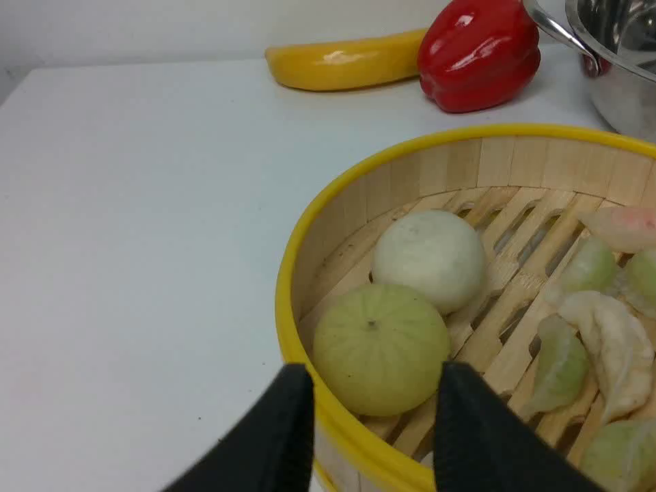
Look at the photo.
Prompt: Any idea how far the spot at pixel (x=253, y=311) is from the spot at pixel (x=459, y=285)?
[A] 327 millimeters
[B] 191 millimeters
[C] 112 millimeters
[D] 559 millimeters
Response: [C]

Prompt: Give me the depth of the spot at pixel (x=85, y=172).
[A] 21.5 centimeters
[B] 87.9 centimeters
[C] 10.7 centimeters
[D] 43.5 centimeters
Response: [D]

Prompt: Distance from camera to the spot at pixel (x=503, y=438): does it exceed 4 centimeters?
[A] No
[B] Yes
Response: [B]

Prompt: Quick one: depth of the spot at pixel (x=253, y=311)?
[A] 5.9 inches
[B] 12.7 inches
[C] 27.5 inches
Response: [B]

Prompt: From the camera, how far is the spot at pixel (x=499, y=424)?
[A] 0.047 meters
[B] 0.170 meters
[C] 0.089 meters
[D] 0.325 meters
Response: [C]

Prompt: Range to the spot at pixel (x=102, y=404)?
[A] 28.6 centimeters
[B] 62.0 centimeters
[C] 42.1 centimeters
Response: [A]

